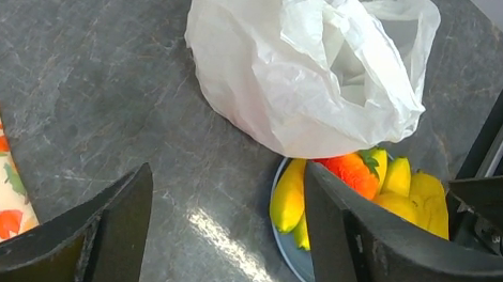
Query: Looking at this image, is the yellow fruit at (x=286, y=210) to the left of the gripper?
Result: No.
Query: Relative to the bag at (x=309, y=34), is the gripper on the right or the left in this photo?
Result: left
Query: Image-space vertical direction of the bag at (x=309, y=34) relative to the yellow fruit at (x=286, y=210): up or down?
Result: up
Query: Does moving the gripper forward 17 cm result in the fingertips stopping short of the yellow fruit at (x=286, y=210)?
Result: No.
